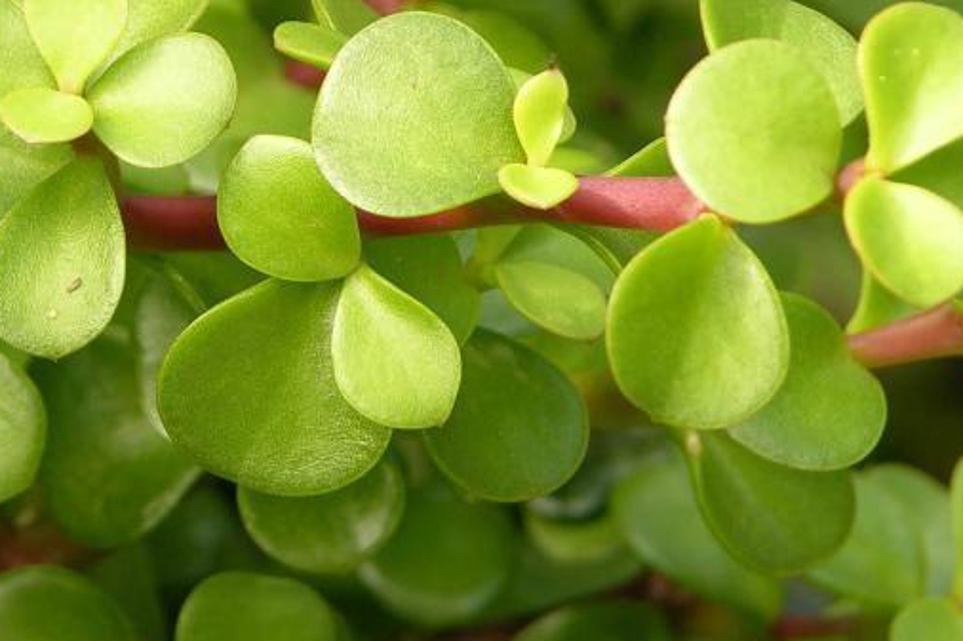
What is the length of the green leaf seen at (115, 423) at its widest or tallest, whichever is longer?
Options: 4 cm | 2 cm
-> 2 cm
What's the camera depth reading for the red stem seen at (206, 234)?
Options: 2 cm | 19 cm | 9 cm | 4 cm
-> 19 cm
Tell me if the green leaf seen at (115, 423) would slide into a 3 cm opening without touching the sides.
Options: Yes | No
-> Yes
Let me check the distance from the red stem seen at (206, 234) to the rosette of leaves seen at (35, 118).
Options: 3 cm | 2 cm
-> 2 cm
